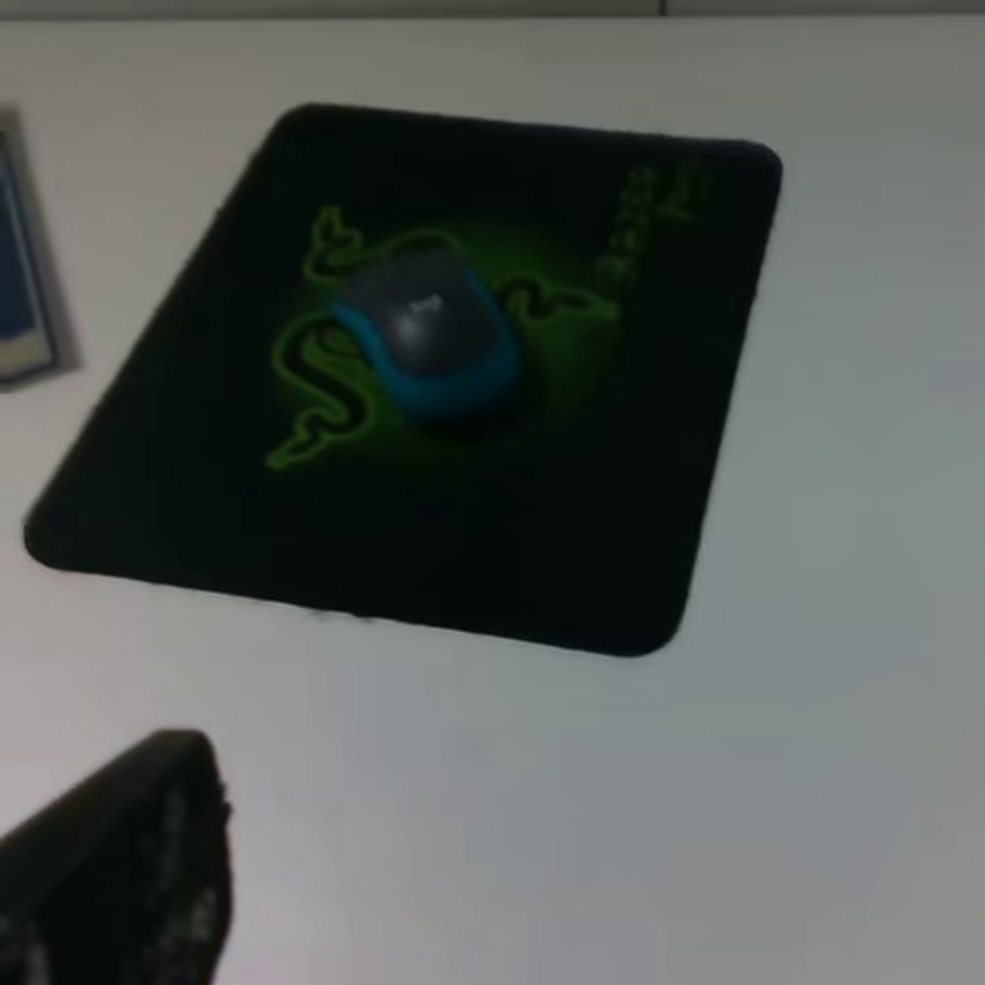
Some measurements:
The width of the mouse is 5.4 centimetres.
